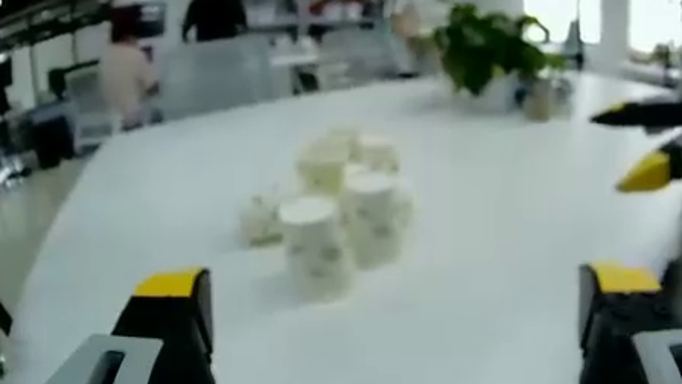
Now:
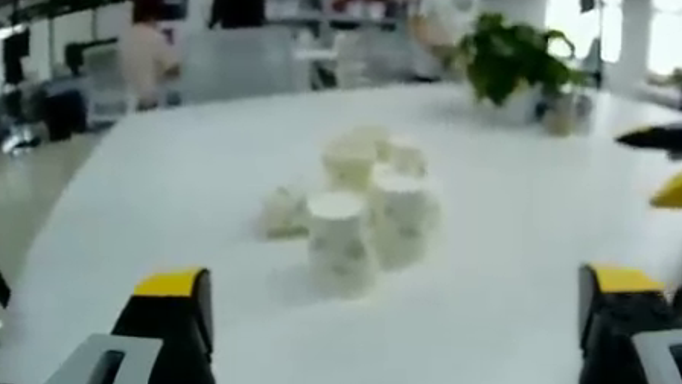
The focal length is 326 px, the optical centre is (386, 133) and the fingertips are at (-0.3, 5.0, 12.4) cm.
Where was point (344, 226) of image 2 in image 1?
[316, 230]
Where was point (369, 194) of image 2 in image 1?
[340, 196]
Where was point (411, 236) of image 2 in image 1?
[385, 235]
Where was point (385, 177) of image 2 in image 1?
[357, 178]
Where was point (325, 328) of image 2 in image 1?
[306, 331]
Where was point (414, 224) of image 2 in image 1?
[387, 223]
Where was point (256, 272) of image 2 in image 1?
[240, 279]
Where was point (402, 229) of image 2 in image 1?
[376, 229]
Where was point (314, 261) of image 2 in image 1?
[291, 266]
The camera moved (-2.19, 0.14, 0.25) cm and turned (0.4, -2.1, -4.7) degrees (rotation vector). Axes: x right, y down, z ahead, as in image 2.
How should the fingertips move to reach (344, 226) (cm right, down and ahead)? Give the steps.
Same point in image 1: (316, 230)
Lens distortion: too large to triangulate
Estimated depth ≈ 25.1 cm
Right of the camera ≈ -3.3 cm
Down from the camera ≈ 7.4 cm
Offset = (right, down, depth) − fingertips = (-3.3, 7.4, 25.1) − (-0.3, 5.0, 12.4) = (-3.0, 2.4, 12.7) cm
If I closed now, would that point be between the fingertips? no
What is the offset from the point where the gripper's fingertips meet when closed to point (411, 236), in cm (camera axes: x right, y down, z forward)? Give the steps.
Same point in image 1: (385, 235)
Lens distortion: small
Corrected for the turn = (385, 235) rotated by (-0.4, 2.1, 4.7) degrees = (388, 238)
Disparity in x = 388 − 411 = -23 px
Pixels from centre = 388 − 386 = 2 px
Depth = (focal length × move right − pixels from centre × move ahead) / disparity = (326 × (-2.19) − 2 × 0.25) / (-23) = (-713.94 − 0.5) / (-23) = -714.44 / (-23) = 31.1 cm
Right of the camera ≈ 2.5 cm
Down from the camera ≈ 10.3 cm
Offset = (right, down, depth) − fingertips = (2.5, 10.3, 31.1) − (-0.3, 5.0, 12.4) = (2.8, 5.3, 18.7) cm
If I closed now, would that point be between the fingertips? no
